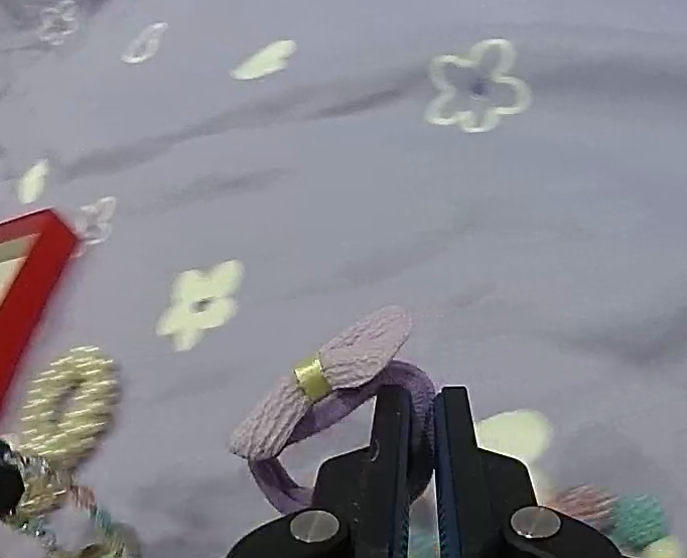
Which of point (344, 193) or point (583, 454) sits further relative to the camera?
point (344, 193)

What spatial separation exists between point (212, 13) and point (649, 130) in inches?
12.09

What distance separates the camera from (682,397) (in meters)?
0.15

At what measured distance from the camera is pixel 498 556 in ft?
0.25

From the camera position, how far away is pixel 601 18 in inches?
9.72

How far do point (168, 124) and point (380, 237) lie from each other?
0.620 ft

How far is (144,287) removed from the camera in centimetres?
28.8

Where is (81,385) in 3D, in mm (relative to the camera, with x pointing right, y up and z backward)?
(-124, -50, -271)

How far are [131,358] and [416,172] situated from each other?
0.15 m

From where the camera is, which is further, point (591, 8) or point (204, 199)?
point (204, 199)

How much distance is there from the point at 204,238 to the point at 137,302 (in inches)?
1.78

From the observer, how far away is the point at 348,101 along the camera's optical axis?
0.913 ft

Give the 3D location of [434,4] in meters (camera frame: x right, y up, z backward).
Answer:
(0.045, 0.141, -0.295)

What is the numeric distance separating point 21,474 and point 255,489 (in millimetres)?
80

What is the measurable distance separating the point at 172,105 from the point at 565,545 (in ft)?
1.15

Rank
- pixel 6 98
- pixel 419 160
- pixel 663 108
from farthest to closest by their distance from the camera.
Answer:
pixel 6 98 → pixel 419 160 → pixel 663 108

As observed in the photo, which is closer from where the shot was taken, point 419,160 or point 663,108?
point 663,108

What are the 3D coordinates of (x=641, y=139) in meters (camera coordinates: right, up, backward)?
(0.104, 0.049, -0.196)

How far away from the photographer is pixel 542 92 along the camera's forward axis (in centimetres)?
22.6

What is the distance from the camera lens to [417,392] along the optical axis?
0.13 metres

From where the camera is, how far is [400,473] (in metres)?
0.10

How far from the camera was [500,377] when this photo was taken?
0.18 m

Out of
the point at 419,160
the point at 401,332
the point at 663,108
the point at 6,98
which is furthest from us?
the point at 6,98
